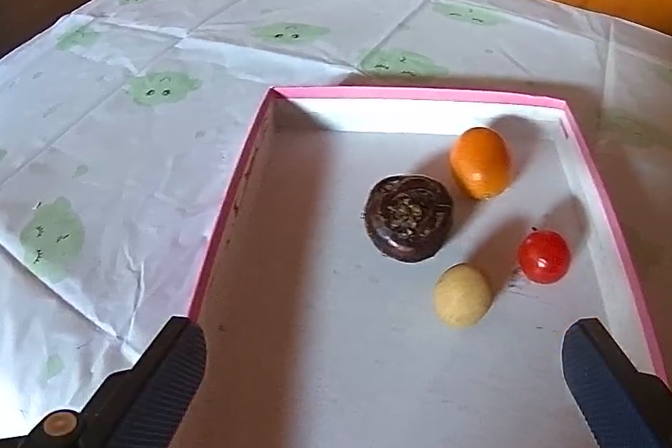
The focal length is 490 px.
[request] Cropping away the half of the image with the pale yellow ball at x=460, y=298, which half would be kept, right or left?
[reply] left
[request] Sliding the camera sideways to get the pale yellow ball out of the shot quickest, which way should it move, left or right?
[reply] left
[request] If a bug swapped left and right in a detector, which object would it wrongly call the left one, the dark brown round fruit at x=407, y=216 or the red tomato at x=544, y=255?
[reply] the red tomato
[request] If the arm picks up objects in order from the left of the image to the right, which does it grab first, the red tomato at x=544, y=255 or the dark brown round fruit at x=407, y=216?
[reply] the dark brown round fruit
